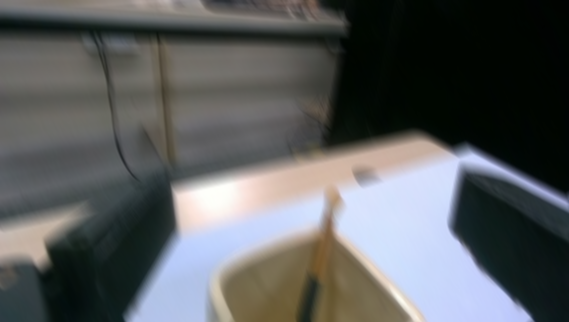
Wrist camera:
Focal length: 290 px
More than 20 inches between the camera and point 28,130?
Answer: Yes
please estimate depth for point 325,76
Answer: About 71.2 inches
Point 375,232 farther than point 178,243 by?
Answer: About 2.0 inches
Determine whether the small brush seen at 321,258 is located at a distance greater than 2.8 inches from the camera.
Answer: Yes
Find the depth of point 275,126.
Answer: About 80.6 inches
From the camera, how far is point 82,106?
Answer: About 44.1 inches
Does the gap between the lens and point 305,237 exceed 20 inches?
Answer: No
